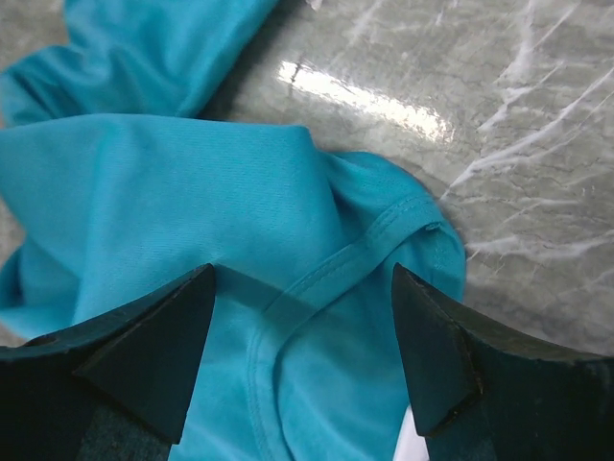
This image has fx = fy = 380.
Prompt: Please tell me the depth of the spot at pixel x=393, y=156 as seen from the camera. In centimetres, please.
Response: The spot at pixel x=393, y=156 sits about 16.4 cm away.

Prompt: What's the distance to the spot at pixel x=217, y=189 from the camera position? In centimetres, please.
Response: About 15.3 cm.

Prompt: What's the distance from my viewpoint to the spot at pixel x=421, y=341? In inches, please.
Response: It's 4.2 in away.

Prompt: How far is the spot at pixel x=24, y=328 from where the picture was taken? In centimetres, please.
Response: The depth is 17.1 cm.

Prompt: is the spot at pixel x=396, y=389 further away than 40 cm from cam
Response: Nope

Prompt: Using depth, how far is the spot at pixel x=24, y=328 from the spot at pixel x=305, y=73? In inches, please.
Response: The distance is about 6.9 in.

